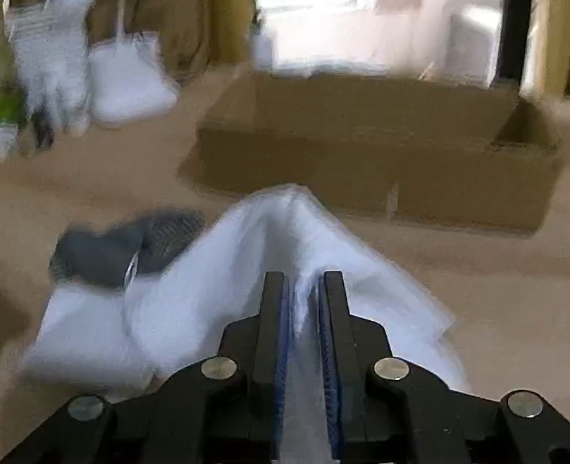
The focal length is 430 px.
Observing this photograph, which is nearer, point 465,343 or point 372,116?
point 465,343

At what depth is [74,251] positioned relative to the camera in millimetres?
256

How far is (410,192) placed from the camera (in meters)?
0.286

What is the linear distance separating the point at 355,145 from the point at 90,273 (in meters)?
0.187

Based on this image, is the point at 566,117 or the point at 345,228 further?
the point at 566,117

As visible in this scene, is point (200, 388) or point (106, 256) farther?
point (106, 256)

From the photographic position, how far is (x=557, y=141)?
0.249 metres

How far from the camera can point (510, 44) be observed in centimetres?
110.5

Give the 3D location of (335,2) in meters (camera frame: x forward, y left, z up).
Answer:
(2.236, -0.288, 1.307)

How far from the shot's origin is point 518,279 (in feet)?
0.824

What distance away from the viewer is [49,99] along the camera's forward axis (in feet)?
1.458

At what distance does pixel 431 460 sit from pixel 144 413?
5.2 cm

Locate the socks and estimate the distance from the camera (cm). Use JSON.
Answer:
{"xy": [124, 247], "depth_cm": 26.4}

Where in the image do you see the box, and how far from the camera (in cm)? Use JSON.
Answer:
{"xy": [378, 159], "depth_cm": 27.4}

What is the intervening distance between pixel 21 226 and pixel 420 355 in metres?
0.324

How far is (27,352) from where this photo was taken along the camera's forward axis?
0.221 metres

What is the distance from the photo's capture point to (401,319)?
15.9cm

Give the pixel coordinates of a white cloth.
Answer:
[279,258]

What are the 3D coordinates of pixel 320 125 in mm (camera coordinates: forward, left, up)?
(401, -33, 100)

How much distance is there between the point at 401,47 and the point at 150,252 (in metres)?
2.572
